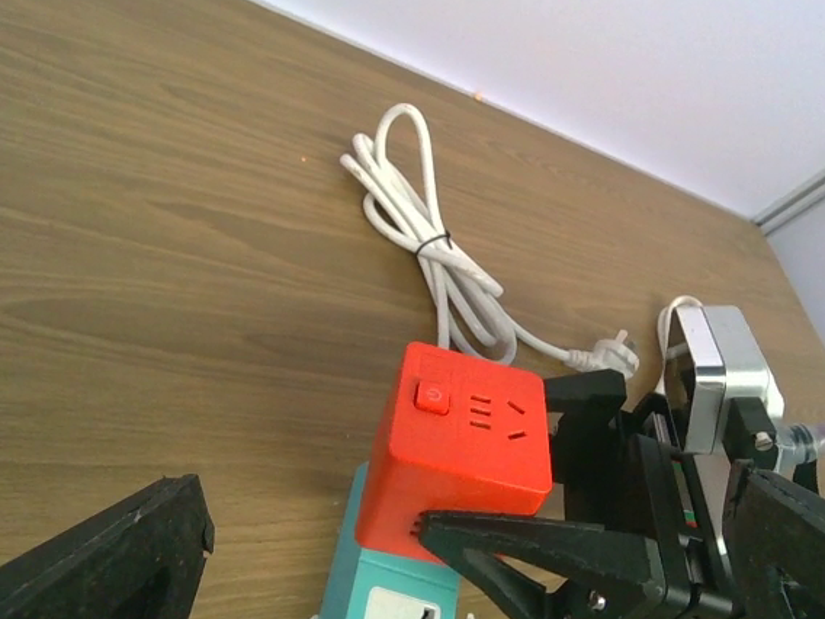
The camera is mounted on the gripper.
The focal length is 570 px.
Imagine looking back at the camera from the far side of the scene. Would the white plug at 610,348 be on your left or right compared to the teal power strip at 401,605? Left
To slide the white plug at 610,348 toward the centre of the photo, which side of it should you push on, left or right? Right
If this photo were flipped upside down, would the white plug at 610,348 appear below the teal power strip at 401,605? Yes
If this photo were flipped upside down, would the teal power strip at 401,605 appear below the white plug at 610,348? No
